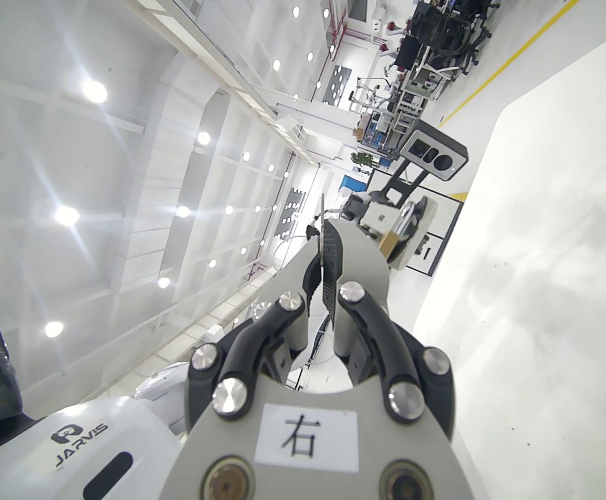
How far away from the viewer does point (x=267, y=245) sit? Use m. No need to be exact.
Approximately 7.14 m.
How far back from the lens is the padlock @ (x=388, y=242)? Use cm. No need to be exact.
16 cm or so.
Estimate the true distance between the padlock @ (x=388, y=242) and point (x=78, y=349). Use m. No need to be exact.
Straight line: 4.77 m.
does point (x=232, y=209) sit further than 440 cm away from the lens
Yep.
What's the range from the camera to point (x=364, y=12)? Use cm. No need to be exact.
It's 539 cm away.
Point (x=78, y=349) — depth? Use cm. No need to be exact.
Estimated at 332 cm.
